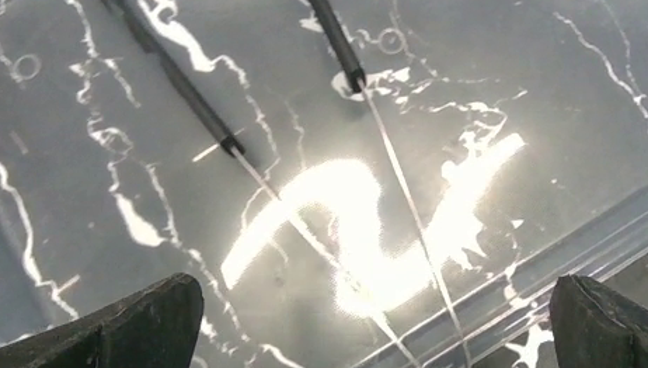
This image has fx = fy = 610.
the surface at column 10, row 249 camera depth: 10 inches.
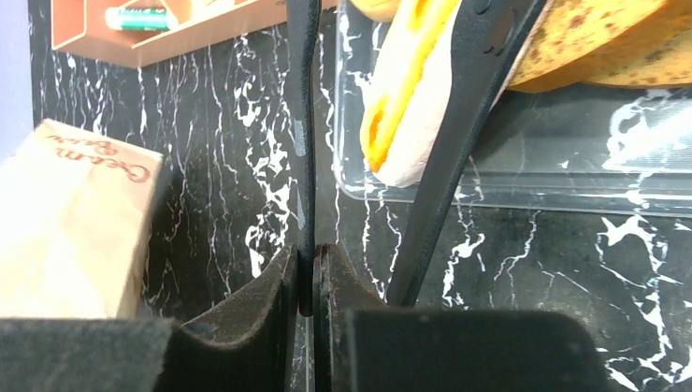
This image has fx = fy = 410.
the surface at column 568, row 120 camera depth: 9 inches.
